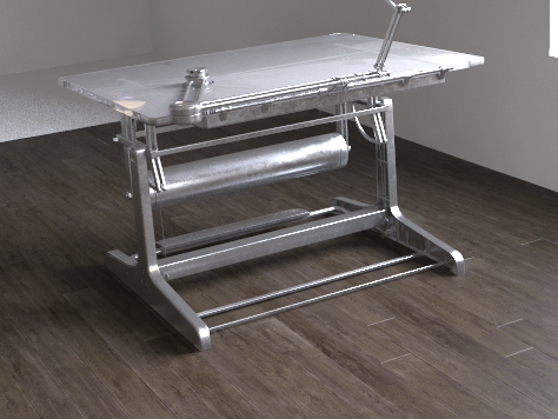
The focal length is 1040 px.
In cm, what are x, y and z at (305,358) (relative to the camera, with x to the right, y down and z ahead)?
(8, 46, 329)

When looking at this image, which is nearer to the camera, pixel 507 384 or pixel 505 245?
pixel 507 384

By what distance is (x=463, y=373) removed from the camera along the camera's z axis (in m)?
3.15

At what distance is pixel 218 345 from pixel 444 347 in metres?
0.72

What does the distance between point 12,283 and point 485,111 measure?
234 cm

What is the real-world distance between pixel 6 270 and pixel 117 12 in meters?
4.51

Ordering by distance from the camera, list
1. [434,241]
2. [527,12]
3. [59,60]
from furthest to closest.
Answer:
1. [59,60]
2. [527,12]
3. [434,241]

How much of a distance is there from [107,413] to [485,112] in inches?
104

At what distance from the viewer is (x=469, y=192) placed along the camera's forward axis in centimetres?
470

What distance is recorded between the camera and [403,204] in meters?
4.59

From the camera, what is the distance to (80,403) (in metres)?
3.09

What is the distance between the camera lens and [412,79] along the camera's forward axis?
350 cm

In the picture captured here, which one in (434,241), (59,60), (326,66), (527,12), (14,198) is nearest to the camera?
(326,66)

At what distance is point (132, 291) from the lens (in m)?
3.85

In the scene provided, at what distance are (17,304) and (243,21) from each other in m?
3.61

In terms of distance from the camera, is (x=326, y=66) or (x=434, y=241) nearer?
(x=326, y=66)

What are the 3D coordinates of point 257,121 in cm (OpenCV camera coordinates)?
(-13, -52, 611)

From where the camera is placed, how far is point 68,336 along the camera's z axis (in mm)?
3526

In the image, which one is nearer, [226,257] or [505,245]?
[226,257]

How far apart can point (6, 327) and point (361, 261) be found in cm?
133

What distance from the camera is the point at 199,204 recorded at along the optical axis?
4.75 m

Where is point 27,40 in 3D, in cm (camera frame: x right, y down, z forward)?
(-194, -130, 793)

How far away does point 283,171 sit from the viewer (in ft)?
13.3
